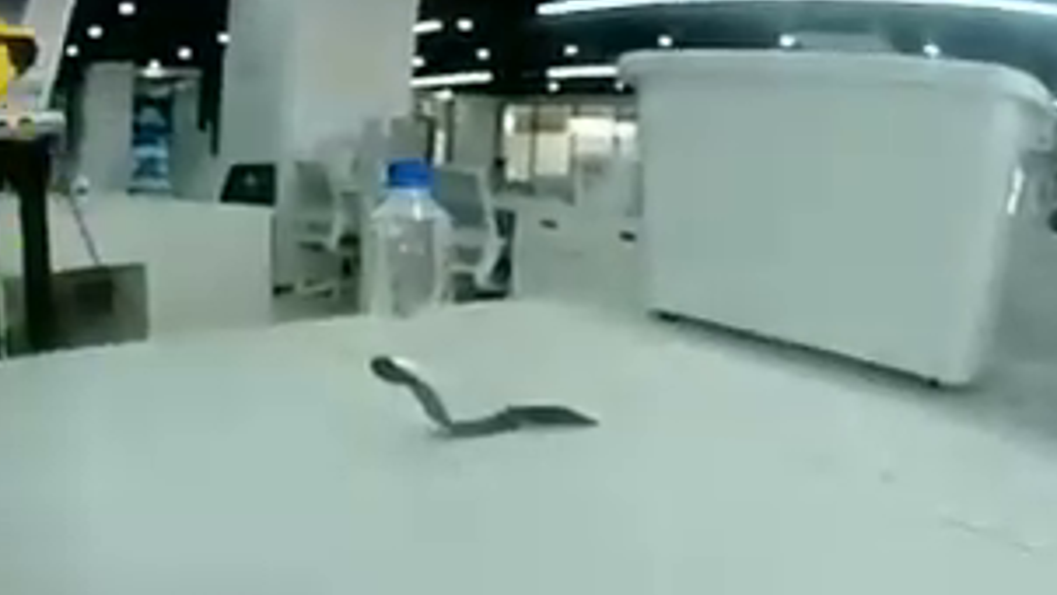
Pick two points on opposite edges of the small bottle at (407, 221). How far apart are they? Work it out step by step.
True span ≈ 10.6 cm
Edges: (407, 162), (407, 313)
Apparent span = 313 − 162 = 151 px
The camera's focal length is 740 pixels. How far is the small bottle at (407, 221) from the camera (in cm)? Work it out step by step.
Depth = focal length × true span / apparent span = 740 × 10.6 / 151 = 51.9 cm
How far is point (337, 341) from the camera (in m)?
0.58
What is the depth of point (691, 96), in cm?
65.2
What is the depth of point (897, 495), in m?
0.34
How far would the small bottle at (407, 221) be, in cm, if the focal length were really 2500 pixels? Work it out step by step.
Depth = focal length × true span / apparent span = 2500 × 10.6 / 151 = 175.5 cm
